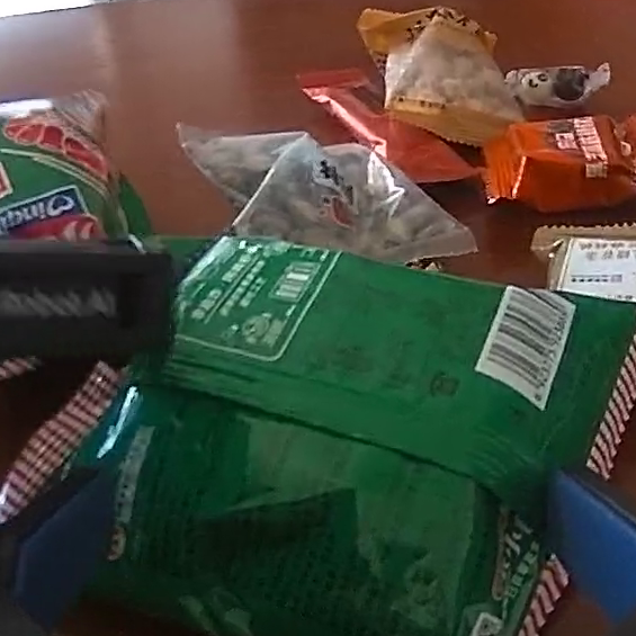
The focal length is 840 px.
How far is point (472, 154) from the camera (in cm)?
34.9
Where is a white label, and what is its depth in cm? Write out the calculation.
Location: (530, 329)
Edges: (489, 331), (562, 356)
Apparent span = sqrt((562 - 489)**2 + (356 - 331)**2) = 77 px
Actual span ~ 1.5 cm
Distance from the camera = focal length * actual span / apparent span = 840 * 1.5 / 77 = 16.4 cm
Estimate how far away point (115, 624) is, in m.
0.185
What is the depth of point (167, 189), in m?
0.346
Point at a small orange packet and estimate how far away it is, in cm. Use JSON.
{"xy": [587, 161], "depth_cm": 29.7}
